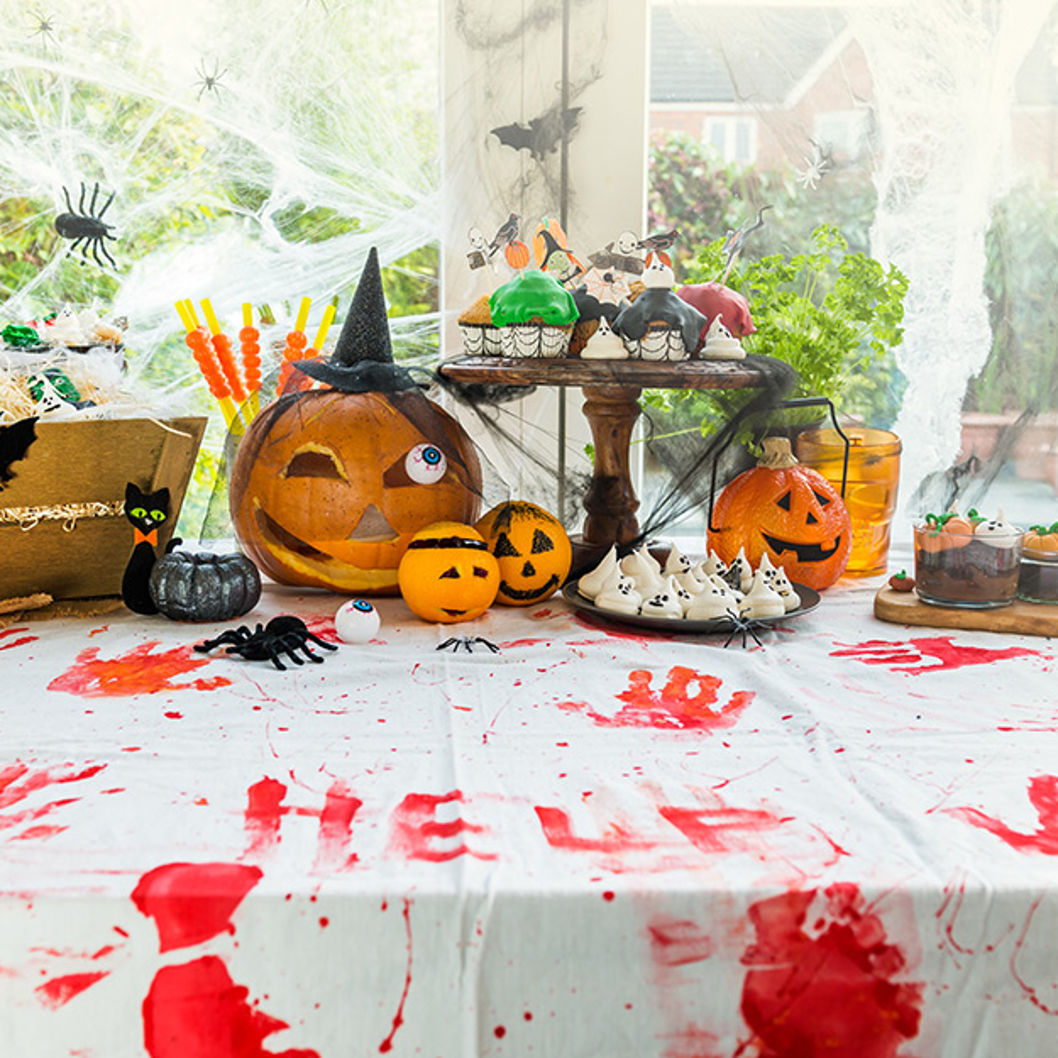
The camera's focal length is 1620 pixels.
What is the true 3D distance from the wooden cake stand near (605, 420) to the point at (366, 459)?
0.25 m
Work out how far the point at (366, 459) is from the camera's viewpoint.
1.55 m
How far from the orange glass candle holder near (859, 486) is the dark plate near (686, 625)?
0.35 m
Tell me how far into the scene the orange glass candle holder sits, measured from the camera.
1.68 m
